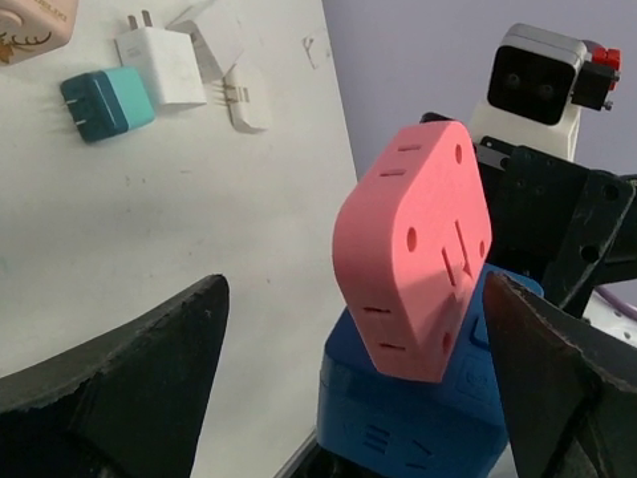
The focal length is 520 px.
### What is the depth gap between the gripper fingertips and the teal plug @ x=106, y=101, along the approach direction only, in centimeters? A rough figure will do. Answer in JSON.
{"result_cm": 17}

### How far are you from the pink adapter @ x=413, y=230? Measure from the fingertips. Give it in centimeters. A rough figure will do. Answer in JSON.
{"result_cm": 3}

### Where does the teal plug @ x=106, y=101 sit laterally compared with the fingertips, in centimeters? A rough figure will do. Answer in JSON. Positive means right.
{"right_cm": -16}

